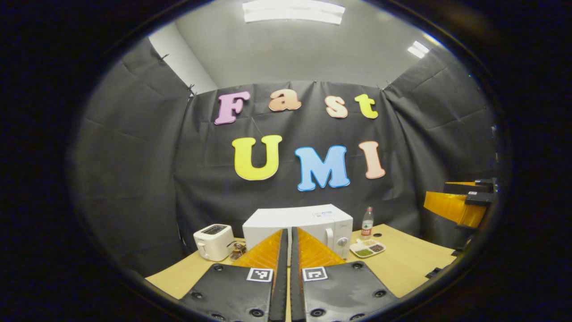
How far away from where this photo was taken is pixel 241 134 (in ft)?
3.25

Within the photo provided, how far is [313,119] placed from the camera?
1.02 m

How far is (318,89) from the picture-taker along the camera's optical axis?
1.09 metres

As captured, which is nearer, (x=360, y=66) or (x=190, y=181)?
(x=190, y=181)

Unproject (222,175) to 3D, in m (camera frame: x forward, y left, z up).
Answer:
(0.904, 0.439, -0.095)

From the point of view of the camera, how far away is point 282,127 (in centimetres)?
100.6

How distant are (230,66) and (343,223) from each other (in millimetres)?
3015

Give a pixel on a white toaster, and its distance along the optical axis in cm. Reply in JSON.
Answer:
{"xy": [213, 241], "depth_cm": 49.7}

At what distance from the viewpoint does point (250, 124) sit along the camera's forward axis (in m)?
1.02

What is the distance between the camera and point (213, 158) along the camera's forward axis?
0.93 m

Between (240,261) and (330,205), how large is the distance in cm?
71.5

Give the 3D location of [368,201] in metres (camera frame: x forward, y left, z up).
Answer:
(0.858, -0.574, -0.309)

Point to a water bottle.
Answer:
(367, 222)

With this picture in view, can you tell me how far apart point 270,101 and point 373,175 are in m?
1.03

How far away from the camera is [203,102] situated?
1.07m

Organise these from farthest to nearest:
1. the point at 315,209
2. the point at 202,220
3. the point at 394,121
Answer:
the point at 394,121
the point at 202,220
the point at 315,209

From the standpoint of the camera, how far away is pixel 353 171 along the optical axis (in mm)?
921

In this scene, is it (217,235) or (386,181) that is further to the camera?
(386,181)

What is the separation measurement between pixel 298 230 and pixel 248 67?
289.9 centimetres
